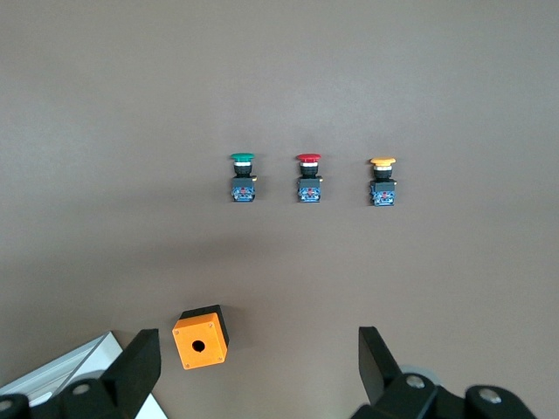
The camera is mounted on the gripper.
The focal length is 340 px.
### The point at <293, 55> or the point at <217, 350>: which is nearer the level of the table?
It's the point at <293, 55>.

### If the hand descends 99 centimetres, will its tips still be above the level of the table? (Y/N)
N

